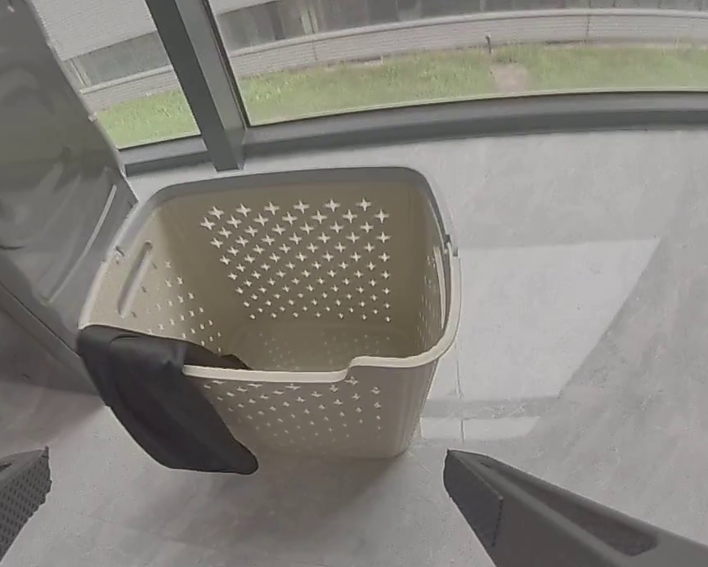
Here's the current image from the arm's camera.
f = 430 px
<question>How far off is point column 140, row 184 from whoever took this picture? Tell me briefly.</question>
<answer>Estimated at 1090 millimetres.</answer>
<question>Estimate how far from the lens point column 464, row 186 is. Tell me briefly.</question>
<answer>950 millimetres, roughly.</answer>
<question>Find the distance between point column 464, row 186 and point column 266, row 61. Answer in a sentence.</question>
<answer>My estimate is 560 millimetres.</answer>
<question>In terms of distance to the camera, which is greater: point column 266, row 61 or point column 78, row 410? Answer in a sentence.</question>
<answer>Point column 266, row 61 sits farther back.</answer>
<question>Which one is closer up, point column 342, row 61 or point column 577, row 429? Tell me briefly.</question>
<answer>Closer: point column 577, row 429</answer>
